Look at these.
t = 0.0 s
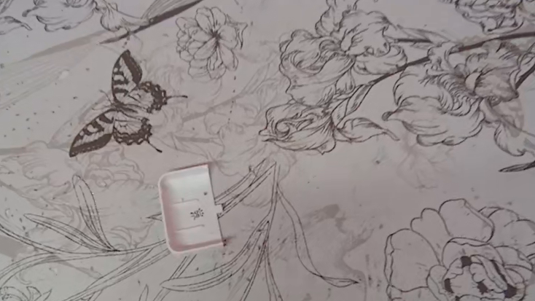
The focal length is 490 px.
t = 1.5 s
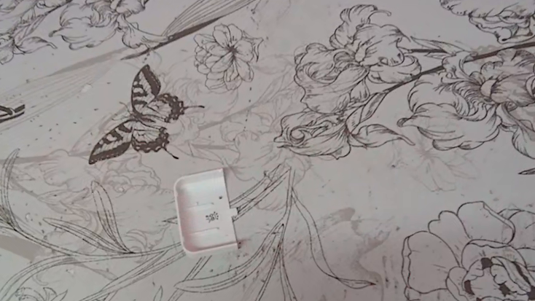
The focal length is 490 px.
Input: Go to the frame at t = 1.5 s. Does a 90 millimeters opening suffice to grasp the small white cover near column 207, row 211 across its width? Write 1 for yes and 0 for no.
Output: 1
